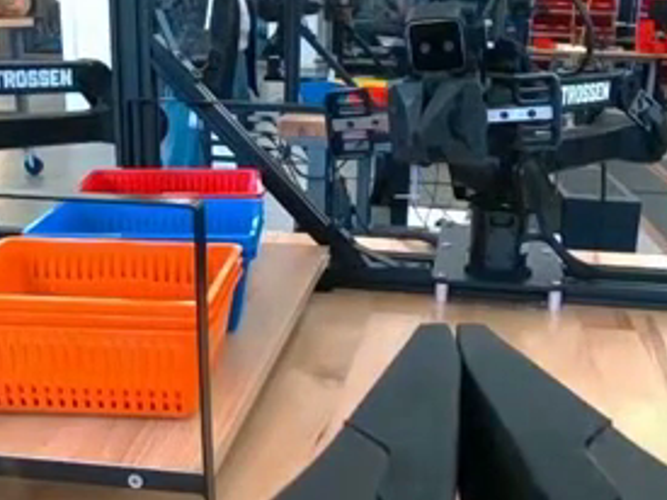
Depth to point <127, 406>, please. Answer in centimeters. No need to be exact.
44 centimeters
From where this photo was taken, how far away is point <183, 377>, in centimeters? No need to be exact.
43 centimeters
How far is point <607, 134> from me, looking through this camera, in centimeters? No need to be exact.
87 centimeters
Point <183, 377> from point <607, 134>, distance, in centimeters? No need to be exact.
62 centimeters
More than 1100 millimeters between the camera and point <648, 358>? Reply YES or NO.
NO
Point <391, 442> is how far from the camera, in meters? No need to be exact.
0.07 meters
